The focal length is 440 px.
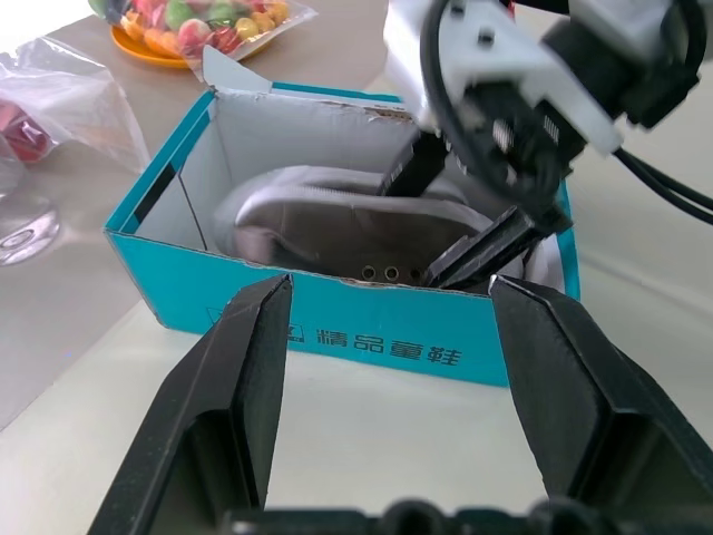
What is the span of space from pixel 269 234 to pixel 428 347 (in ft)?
0.333

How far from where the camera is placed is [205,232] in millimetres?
260

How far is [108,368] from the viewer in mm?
242

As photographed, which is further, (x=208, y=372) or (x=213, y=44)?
(x=213, y=44)

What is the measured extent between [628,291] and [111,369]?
0.312m

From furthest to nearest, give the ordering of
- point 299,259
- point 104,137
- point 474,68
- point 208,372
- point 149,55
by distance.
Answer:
point 149,55 → point 104,137 → point 299,259 → point 474,68 → point 208,372

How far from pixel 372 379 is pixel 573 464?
6.65 inches

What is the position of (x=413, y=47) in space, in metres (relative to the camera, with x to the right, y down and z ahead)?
(0.018, -0.070, 0.136)

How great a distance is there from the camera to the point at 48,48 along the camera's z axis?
0.315 m

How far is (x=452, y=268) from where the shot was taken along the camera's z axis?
0.204m

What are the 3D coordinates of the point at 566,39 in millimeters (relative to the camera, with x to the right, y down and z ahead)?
(79, -86, 162)

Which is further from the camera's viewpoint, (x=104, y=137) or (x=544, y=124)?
(x=104, y=137)

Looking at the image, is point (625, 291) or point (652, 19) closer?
point (652, 19)

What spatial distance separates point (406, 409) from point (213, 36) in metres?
0.344

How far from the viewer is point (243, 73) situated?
0.818 ft

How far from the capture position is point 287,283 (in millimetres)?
101

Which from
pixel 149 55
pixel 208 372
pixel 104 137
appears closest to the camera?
pixel 208 372

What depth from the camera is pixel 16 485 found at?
207mm

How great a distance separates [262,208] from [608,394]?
0.195 meters

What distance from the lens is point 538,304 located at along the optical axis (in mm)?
80

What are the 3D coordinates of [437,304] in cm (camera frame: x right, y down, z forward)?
(3.4, 1.5, 18.3)

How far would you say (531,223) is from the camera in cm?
15.8

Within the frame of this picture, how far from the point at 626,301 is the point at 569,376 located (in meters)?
0.241
